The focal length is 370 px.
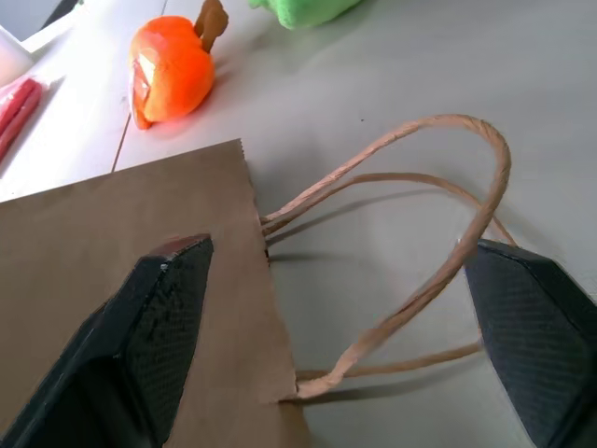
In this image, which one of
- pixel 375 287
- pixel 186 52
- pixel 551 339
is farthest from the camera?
pixel 186 52

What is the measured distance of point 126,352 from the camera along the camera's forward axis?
0.056 m

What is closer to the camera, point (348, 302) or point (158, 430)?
point (158, 430)

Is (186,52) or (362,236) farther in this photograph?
(186,52)

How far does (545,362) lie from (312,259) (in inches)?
4.35

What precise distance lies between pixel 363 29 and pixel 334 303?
191 mm

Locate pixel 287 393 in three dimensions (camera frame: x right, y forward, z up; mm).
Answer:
(-3, 113, -53)

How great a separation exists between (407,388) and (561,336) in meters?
0.066

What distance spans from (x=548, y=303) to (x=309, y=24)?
0.251 meters

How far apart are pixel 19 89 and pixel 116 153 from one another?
9.92 inches

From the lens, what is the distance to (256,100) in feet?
0.850

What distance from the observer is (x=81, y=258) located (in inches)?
6.93

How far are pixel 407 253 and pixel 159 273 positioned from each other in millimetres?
109

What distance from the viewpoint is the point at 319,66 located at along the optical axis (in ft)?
0.809

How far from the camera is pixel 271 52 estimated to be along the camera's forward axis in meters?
0.281

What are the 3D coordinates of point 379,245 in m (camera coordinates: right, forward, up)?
(0.035, 0.159, -0.009)

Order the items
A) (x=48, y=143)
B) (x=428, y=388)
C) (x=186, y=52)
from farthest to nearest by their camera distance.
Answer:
(x=48, y=143), (x=186, y=52), (x=428, y=388)

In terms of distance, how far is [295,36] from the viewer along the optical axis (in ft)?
0.911

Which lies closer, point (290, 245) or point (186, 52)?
point (290, 245)

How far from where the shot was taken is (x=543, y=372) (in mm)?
67

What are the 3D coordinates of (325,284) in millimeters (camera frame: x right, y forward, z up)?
(12, 161, -26)

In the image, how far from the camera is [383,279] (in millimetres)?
150

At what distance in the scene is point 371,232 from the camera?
0.537ft
